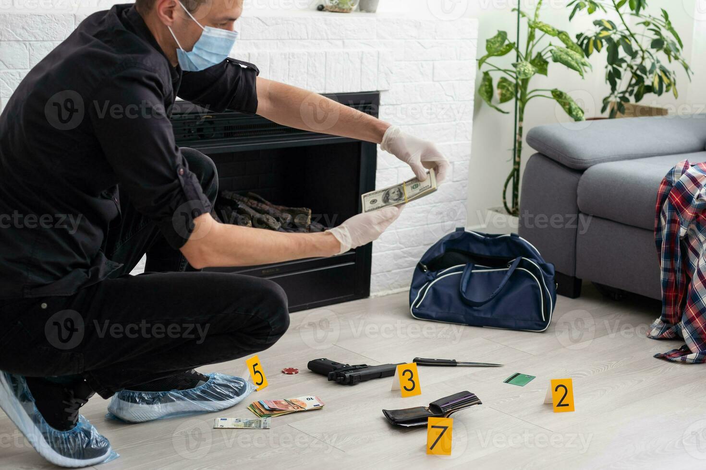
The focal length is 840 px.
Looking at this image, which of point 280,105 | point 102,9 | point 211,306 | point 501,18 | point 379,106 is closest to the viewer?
point 211,306

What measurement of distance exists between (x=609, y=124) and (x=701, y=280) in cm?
91

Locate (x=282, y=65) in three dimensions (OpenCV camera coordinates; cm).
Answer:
(-22, -53, 263)

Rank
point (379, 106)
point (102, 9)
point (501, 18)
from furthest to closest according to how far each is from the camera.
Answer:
point (501, 18), point (379, 106), point (102, 9)

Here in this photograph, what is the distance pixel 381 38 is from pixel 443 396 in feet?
4.32

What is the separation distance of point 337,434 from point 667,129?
199 cm

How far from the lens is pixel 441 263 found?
2891mm

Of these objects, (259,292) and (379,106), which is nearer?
(259,292)

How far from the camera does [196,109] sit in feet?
8.10

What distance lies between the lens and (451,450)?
1.83 metres

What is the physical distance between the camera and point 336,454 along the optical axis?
1.82m

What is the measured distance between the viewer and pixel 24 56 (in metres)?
2.20

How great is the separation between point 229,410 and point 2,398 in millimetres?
566

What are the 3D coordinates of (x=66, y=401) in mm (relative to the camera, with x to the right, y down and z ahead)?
(-582, 339, 1699)

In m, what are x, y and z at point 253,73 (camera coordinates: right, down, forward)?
(-0.24, -0.38, 1.98)

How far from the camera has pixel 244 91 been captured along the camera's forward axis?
1.94 metres

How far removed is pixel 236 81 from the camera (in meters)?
1.92

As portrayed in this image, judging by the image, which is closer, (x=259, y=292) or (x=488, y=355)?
(x=259, y=292)

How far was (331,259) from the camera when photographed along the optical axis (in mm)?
2939

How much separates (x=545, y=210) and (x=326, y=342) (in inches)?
39.5

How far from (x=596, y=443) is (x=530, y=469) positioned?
0.22 meters

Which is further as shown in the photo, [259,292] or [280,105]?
[280,105]

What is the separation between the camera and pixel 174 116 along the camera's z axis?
2.43 m
